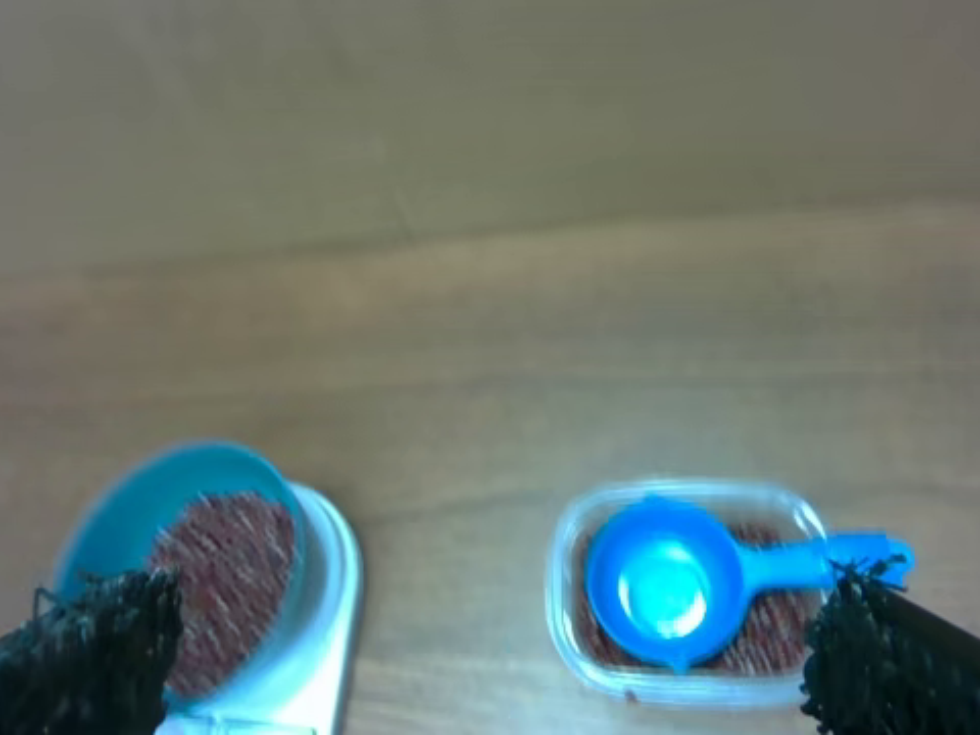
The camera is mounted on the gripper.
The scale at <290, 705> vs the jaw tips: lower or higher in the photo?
The scale at <290, 705> is lower in the photo.

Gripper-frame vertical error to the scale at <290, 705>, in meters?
The TCP, moving up or down in gripper coordinates to center on the scale at <290, 705>, needs to go 0.31m down.

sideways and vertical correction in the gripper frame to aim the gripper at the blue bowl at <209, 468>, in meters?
The sideways and vertical offset from the gripper's axis to the blue bowl at <209, 468> is 0.21m left and 0.19m down.

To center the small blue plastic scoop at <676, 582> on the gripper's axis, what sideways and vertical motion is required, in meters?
The sideways and vertical offset from the gripper's axis to the small blue plastic scoop at <676, 582> is 0.10m right and 0.21m down.

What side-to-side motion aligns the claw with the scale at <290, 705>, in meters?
For the scale at <290, 705>: 0.14m left.

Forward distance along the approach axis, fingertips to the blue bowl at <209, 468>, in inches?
It's 12in.

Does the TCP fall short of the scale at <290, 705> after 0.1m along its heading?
Yes.

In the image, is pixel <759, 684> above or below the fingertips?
Pixel <759, 684> appears below the fingertips in the image.

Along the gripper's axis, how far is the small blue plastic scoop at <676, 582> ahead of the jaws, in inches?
Estimated 9in.

